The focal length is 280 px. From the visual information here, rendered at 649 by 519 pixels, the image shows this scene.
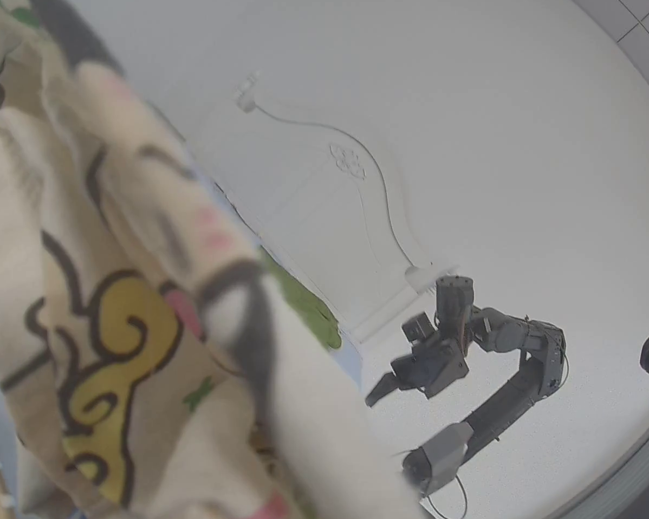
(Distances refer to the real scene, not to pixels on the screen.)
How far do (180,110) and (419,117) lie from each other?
1.321 metres

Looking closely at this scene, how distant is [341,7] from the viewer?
1.147m

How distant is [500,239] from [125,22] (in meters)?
2.067

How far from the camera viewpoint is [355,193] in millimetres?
1267

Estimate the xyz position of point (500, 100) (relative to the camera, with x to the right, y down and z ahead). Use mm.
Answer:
(800, -685, 1049)

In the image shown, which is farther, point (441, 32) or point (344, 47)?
point (344, 47)

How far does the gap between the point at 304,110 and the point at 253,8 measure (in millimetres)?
739

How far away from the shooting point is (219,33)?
4.207 feet

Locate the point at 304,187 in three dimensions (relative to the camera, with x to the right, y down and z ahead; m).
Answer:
(-0.088, -0.337, 1.295)

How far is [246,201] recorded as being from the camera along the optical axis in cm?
134.4

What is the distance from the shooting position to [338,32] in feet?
3.916

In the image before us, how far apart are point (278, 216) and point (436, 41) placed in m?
1.123

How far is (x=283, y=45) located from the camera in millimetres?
1253

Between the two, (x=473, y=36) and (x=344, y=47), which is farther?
(x=344, y=47)

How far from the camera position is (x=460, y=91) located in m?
1.108

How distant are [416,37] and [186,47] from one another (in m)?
1.282

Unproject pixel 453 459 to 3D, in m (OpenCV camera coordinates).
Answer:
(0.240, 0.351, 0.422)

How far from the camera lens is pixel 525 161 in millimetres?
1050

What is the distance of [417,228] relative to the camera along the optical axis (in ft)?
4.072

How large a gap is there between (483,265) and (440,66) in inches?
36.00

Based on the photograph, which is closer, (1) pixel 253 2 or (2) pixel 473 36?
(2) pixel 473 36
